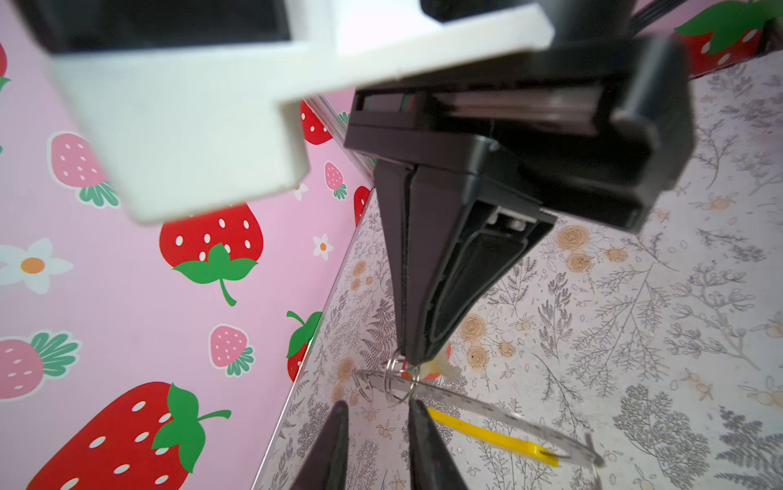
In the approach direction, what's the distance between the fingertips and the yellow segment at column 518, row 446?
11.1 centimetres
In which direction and by how much should the end effector translate sideways to align with the yellow segment at column 518, row 446?
14.8 centimetres right
In the wrist cam view, is the yellow segment at column 518, row 446 up or down from where the gripper points, and by how much?
20.7 centimetres down
